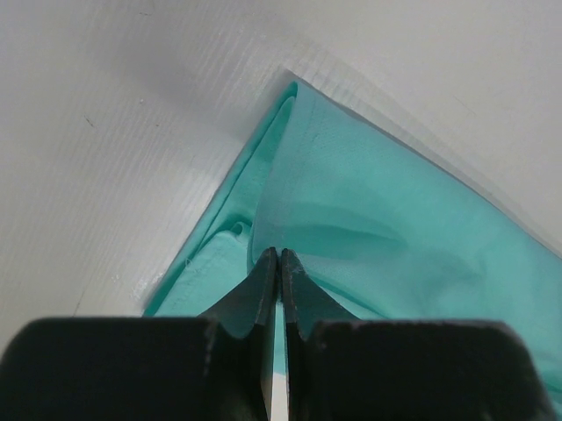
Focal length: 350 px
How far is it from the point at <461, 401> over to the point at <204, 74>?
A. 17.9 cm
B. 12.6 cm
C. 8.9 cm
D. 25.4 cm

A

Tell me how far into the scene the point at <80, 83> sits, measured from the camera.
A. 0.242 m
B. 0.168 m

B

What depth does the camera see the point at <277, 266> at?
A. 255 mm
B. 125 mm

B

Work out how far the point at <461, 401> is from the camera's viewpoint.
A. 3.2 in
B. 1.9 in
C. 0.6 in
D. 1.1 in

D

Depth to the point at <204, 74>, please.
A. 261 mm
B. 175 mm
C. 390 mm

B

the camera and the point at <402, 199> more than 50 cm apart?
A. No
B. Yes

A

